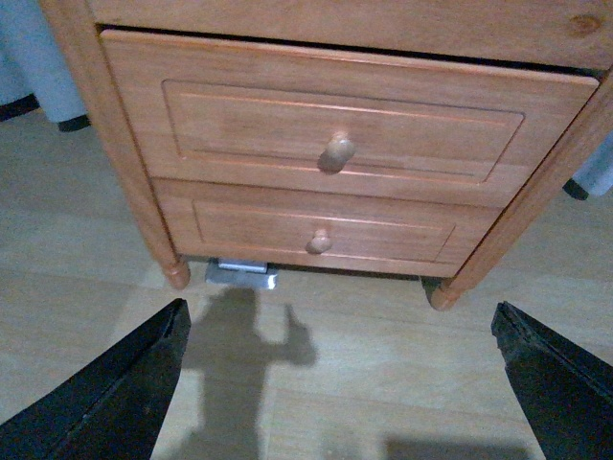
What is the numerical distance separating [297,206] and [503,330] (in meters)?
0.307

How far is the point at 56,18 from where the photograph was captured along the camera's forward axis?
0.846ft

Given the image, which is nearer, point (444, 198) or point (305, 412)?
point (444, 198)

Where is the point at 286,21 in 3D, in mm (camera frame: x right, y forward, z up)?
(-13, 255, 144)

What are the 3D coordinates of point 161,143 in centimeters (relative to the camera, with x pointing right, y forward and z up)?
(-12.7, 33.4, 8.1)

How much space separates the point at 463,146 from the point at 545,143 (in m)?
0.066

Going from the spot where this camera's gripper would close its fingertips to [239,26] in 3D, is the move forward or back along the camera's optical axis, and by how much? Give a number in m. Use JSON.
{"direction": "forward", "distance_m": 0.157}

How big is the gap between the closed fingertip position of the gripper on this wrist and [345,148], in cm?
22.8

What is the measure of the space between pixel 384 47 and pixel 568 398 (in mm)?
249

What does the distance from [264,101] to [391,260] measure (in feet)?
0.867

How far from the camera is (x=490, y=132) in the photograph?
1.006 feet

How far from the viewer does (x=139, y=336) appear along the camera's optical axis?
8.1 cm

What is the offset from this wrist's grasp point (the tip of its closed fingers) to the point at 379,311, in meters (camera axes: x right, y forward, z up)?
(0.105, 0.488, -0.096)

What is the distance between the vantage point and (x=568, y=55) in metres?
0.262

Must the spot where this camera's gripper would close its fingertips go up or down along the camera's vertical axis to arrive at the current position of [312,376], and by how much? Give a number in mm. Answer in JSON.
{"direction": "down", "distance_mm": 172}

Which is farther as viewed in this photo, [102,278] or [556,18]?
[102,278]

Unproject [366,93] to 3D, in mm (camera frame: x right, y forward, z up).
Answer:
(45, 286, 106)

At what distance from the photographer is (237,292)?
23.51 inches

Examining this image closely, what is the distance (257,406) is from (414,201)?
13.01 inches

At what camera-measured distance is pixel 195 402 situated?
49.5 centimetres

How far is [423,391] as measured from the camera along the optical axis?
0.520 m

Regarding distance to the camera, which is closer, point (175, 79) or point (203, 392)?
point (175, 79)

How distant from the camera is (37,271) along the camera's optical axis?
596 mm

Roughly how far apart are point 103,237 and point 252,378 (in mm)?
353

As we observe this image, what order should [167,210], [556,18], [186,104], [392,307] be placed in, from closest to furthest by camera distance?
[556,18]
[186,104]
[167,210]
[392,307]

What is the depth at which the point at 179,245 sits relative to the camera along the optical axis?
479 millimetres

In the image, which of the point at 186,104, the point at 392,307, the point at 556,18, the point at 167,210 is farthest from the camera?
the point at 392,307
